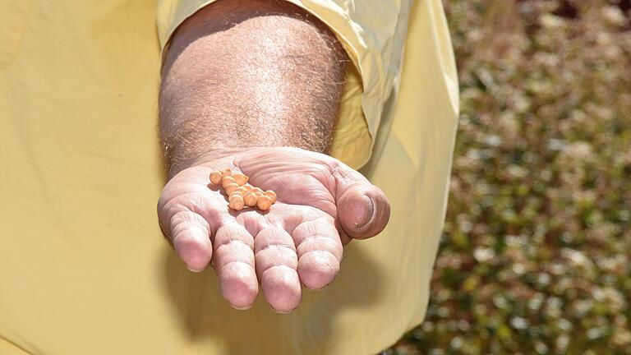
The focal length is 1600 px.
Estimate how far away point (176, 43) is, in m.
0.94
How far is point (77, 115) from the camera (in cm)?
99.0
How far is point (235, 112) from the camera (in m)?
0.89
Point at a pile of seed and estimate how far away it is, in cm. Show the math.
Position in the image: (242, 191)
Endpoints: (210, 174), (271, 205)
Size in pixels = √((271 − 210)² + (205 − 174)²) = 68 px
True size ≈ 3.5 cm
Depth = focal length × true size ÷ size in pixels = 1600 × 3.5 ÷ 68 = 82.4 cm
